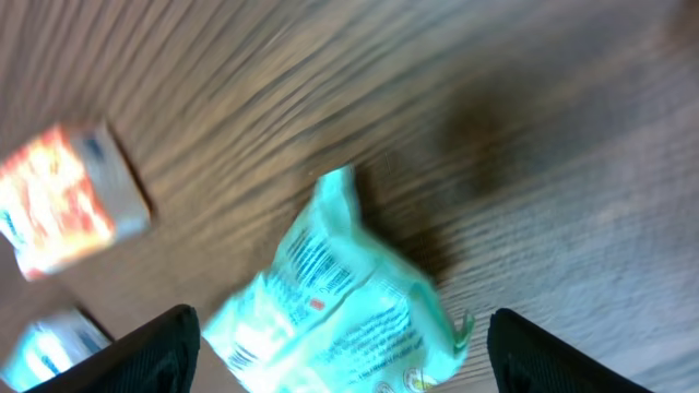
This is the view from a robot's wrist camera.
viewer distance to the surface at (571, 320)	0.130 m
the surface at (42, 282) depth value	0.224 m
the surface at (571, 271) distance from viewpoint	0.124 m
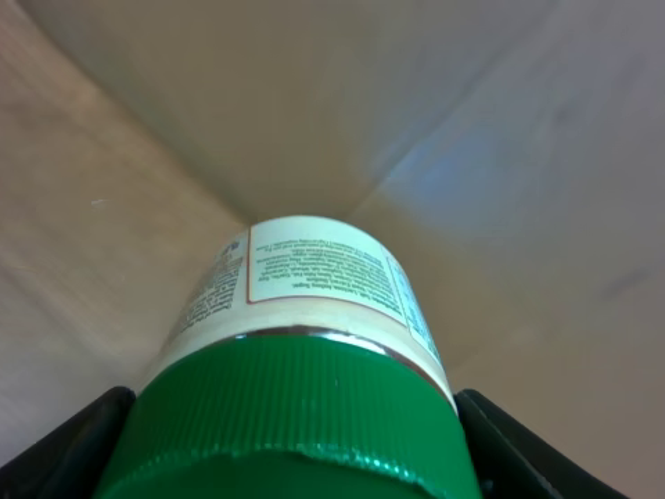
viewer distance to the surface at (305, 331)	0.074 m
the surface at (383, 383) depth value	0.071 m
the surface at (547, 452) distance from viewpoint	0.069 m
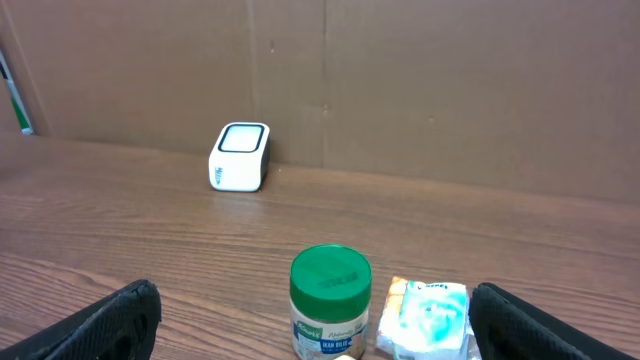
viewer distance to the surface at (539, 66)	0.486 m
the surface at (178, 280) depth value	0.361 m
the surface at (556, 89) distance from viewpoint	0.492 m
